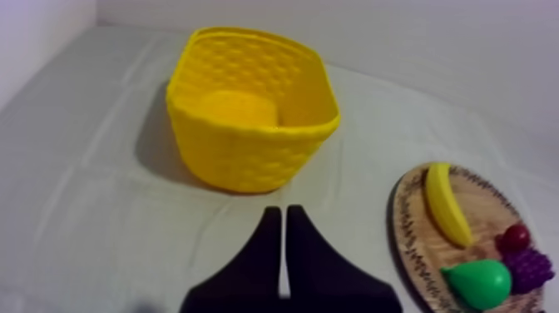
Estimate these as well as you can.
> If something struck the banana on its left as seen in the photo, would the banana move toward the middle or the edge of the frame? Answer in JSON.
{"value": "the edge"}
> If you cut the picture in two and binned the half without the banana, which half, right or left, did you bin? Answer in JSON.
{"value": "left"}
